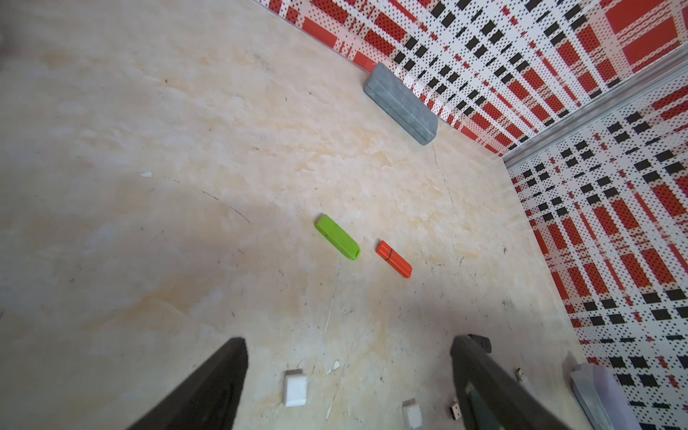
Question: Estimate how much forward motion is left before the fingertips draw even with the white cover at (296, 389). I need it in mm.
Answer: Something like 49 mm.

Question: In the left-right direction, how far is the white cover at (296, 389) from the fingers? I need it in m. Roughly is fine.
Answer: Just about 0.04 m to the left.

